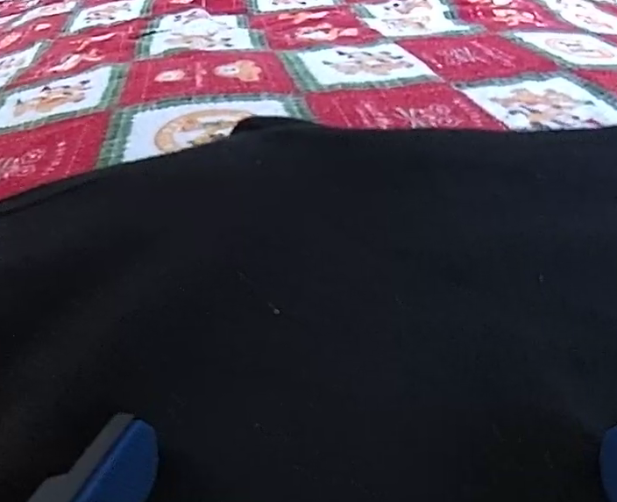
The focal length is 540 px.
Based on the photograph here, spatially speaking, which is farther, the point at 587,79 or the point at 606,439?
the point at 587,79

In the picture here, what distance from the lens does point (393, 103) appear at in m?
0.262

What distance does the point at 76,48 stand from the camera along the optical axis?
39.7 centimetres

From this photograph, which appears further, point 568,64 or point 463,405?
point 568,64

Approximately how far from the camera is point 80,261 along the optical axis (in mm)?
145

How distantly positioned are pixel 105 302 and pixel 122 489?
58 millimetres

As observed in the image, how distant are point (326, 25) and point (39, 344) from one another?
1.173 ft

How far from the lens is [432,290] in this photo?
0.137 metres

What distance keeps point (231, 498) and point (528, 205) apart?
12.4 centimetres

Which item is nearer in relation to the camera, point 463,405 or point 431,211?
point 463,405

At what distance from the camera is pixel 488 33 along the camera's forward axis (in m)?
0.373

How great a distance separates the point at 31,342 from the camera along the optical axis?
0.414 ft

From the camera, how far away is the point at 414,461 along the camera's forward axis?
10.4cm

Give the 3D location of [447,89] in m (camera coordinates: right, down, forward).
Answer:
(0.074, -0.088, 0.277)

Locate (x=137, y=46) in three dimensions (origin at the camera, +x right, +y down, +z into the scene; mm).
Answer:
(-131, -151, 367)

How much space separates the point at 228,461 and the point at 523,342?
2.96 inches

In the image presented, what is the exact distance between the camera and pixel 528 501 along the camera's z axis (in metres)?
0.095

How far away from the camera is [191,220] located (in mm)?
156

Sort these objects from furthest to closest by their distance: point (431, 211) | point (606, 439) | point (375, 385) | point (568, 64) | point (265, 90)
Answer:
1. point (568, 64)
2. point (265, 90)
3. point (431, 211)
4. point (375, 385)
5. point (606, 439)

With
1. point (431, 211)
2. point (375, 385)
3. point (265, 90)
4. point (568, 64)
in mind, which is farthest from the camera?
point (568, 64)

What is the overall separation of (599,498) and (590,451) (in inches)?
0.44

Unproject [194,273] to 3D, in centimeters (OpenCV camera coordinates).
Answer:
(-3.1, 0.6, 14.2)

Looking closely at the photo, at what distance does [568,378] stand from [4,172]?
0.765 ft
